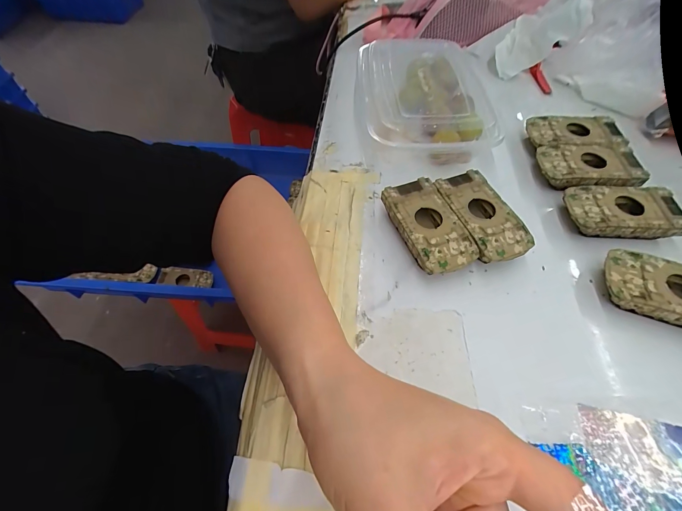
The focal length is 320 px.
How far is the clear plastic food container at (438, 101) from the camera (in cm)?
38.3
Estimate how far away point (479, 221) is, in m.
0.281
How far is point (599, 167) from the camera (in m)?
0.317
